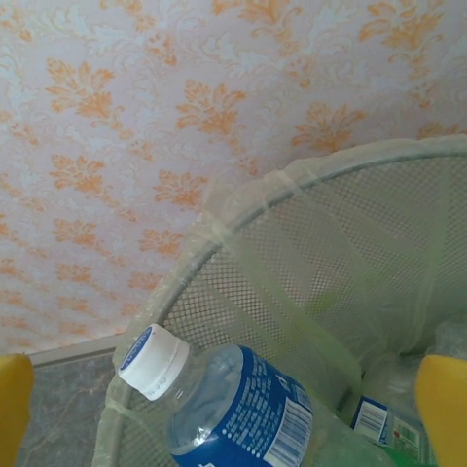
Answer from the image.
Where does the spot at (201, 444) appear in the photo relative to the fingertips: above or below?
In the photo, the spot at (201, 444) is below the fingertips.
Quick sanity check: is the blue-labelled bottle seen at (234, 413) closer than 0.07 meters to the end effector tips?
no
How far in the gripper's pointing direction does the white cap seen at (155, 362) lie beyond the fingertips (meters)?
Still 0.06 meters.
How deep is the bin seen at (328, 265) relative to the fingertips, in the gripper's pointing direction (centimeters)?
I'd say 14 centimeters.
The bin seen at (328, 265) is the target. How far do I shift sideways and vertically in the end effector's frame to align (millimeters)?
Go 66 millimeters right and 53 millimeters down.
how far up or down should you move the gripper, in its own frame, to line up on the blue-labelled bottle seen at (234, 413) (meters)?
Shift 0.08 meters down.
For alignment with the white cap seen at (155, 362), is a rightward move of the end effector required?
no
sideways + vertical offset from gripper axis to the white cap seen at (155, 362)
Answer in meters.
You'd move 0.03 meters left and 0.06 meters down.
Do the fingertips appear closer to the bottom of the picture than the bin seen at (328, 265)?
Yes.
